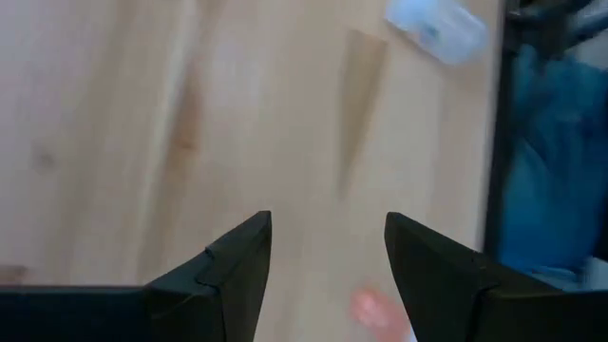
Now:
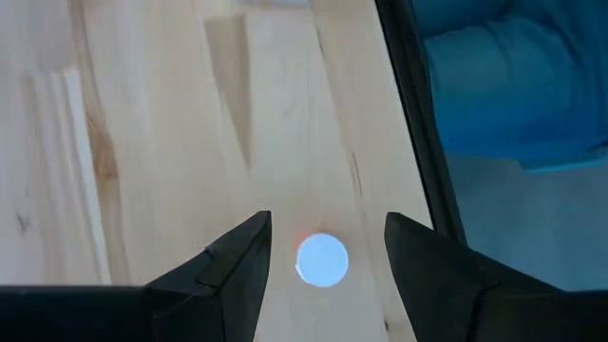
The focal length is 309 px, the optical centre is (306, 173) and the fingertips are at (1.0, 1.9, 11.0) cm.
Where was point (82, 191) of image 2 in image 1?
[144, 148]
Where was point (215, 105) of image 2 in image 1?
[333, 111]
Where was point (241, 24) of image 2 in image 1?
[383, 48]
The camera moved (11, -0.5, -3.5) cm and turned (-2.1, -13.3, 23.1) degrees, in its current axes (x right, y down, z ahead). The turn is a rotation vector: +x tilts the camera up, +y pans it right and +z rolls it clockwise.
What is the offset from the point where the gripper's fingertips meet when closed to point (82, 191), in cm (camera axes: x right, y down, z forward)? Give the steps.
In image 1: (144, 148)
Lens distortion: small
With the camera's turn undone = (144, 148) rotated by (2.1, 13.3, -23.1) degrees = (226, 186)
Parallax in x = 226 - 82 = 144 px
Pixels from centre = 226 - 306 = -80 px
Depth = (focal length * move right - pixels from centre * move ahead) / parallax = (309 * 11 - (-80) * (-3.5)) / 144 = (3399 - 280) / 144 = 3119 / 144 = 21.7 cm
Right of the camera ~ -15.9 cm
Down from the camera ~ 1.3 cm
From the fingertips = (right, down, depth) - fingertips = (-15.9, 1.3, 21.7) - (1.0, 1.9, 11.0) = (-16.9, -0.6, 10.7) cm
Between the fingers? no
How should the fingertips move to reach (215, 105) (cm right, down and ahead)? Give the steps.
In image 1: (333, 111)
Lens distortion: small
With the camera's turn undone = (333, 111) rotated by (2.1, 13.3, -23.1) degrees = (376, 76)
Parallax in x = 376 - 215 = 161 px
Pixels from centre = 376 - 306 = 70 px
Depth = (focal length * move right - pixels from centre * move ahead) / parallax = (309 * 11 - 70 * (-3.5)) / 161 = (3399 - (-245)) / 161 = 3644 / 161 = 22.6 cm
Right of the camera = (x - centre x) * depth / focal length = (215 - 306) * 22.6 / 309 = -6.7 cm
Down from the camera = (y - centre y) * depth / focal length = (105 - 173) * 22.6 / 309 = -5.0 cm
From the fingertips = (right, down, depth) - fingertips = (-6.7, -5.0, 22.6) - (1.0, 1.9, 11.0) = (-7.7, -6.9, 11.6) cm
Between the fingers? no
